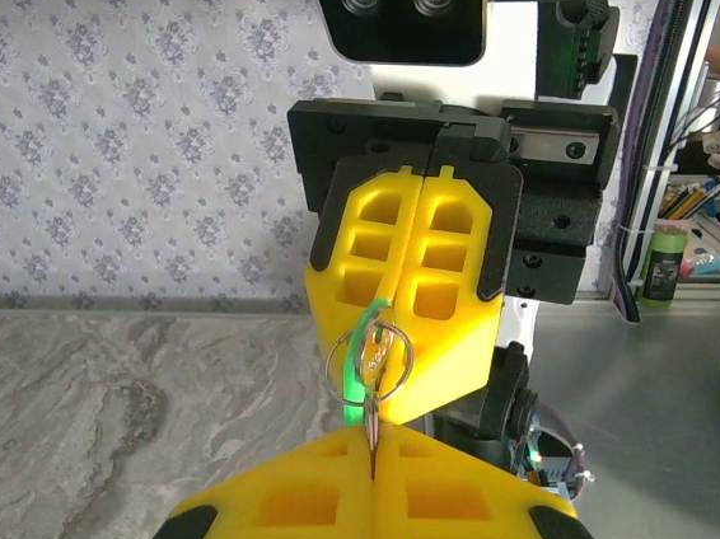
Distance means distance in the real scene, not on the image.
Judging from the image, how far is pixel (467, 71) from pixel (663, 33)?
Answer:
542 millimeters
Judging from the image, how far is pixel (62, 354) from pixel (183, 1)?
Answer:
469 millimeters
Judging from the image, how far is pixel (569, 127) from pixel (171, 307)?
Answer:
769 millimeters
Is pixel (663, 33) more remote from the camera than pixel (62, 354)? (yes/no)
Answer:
no
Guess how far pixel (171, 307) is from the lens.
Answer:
816 millimeters
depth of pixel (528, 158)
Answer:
157 millimeters
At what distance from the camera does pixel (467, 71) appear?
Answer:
157 millimeters
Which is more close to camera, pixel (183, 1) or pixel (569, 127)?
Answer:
pixel (569, 127)
